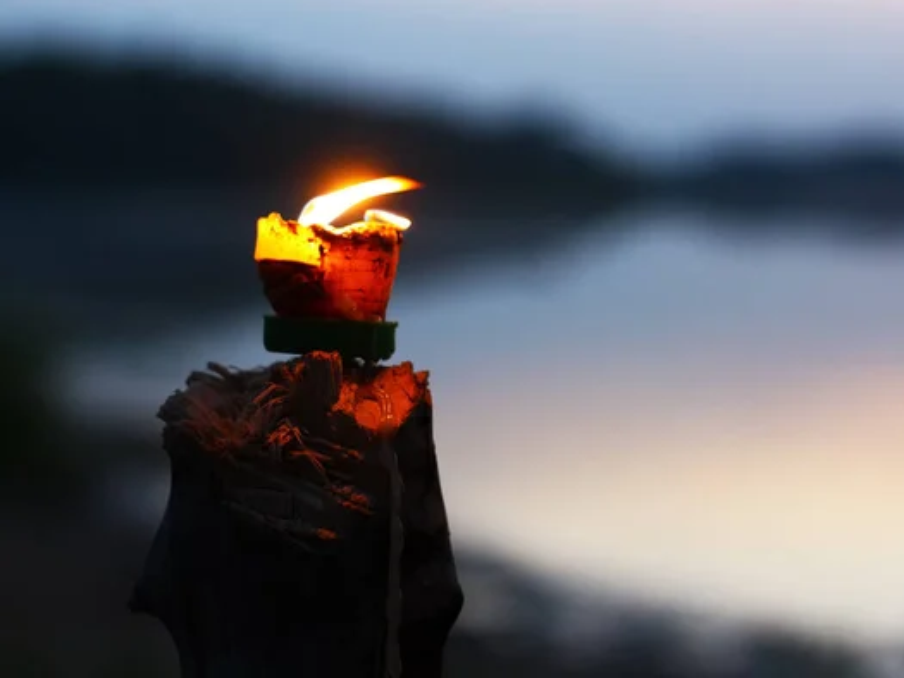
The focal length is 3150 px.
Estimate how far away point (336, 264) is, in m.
0.770
